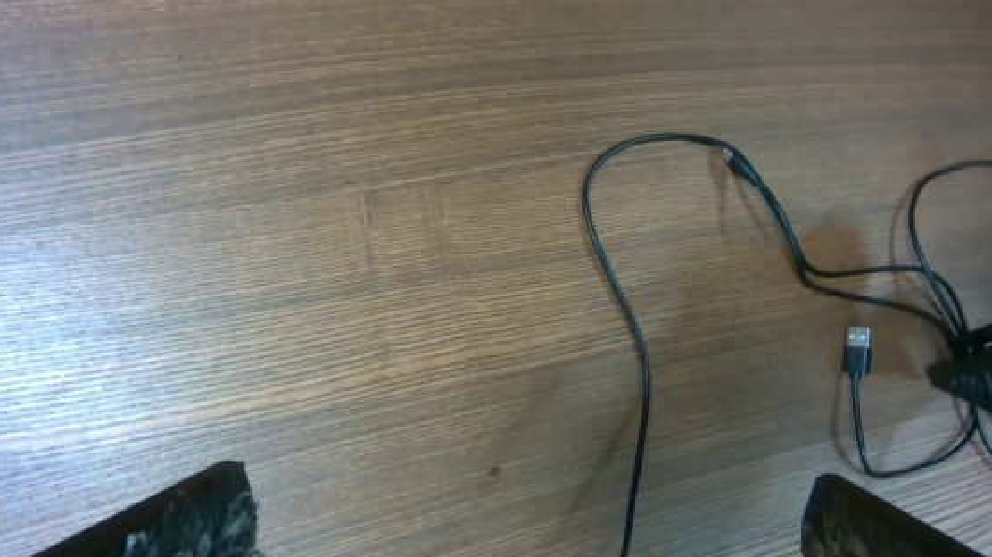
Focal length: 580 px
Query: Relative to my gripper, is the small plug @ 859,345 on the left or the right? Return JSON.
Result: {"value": "right"}
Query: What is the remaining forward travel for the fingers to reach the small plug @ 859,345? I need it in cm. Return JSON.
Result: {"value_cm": 23.7}
